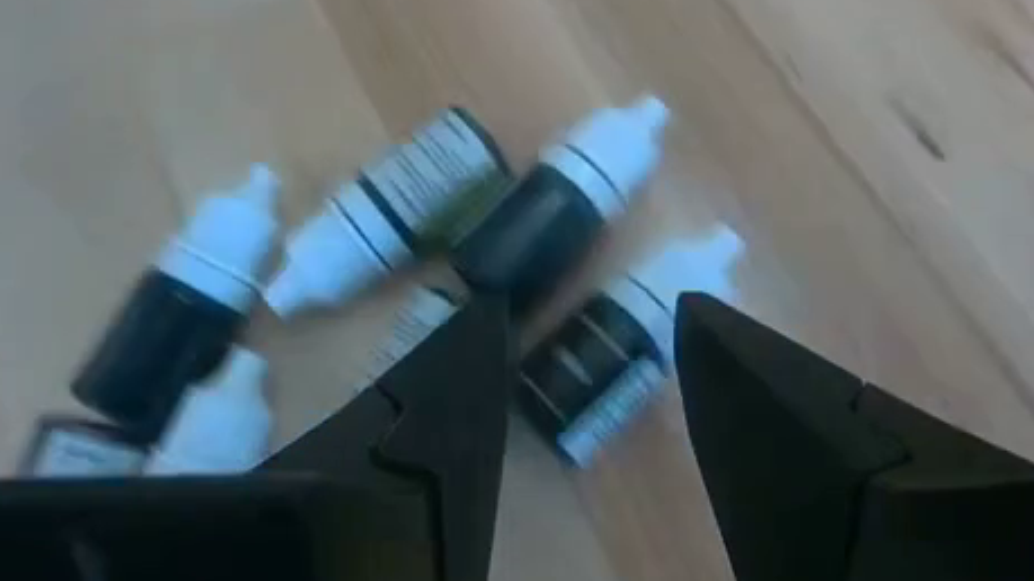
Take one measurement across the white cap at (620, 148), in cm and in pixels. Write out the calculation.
Physical size ≈ 1.5 cm
Edges: (587, 117), (648, 174)
Apparent size = √((648 - 587)² + (174 - 117)²) = 83 px
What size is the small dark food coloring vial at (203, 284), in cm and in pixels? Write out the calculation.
Physical size ≈ 4.8 cm
Edges: (115, 419), (274, 176)
Apparent size = √((274 - 115)² + (419 - 176)²) = 290 px
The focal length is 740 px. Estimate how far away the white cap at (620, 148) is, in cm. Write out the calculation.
Distance = focal length · physical size / apparent size = 740 · 1.5 / 83 = 13.4 cm
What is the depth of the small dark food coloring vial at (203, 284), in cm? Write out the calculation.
Distance = focal length · physical size / apparent size = 740 · 4.8 / 290 = 12.2 cm
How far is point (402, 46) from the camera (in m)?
0.158
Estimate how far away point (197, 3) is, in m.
0.165
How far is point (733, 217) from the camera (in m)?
0.141
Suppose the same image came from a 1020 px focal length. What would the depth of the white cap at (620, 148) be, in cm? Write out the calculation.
Distance = focal length · physical size / apparent size = 1020 · 1.5 / 83 = 18.4 cm
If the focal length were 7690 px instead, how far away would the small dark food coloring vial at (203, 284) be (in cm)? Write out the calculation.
Distance = focal length · physical size / apparent size = 7690 · 4.8 / 290 = 127.3 cm
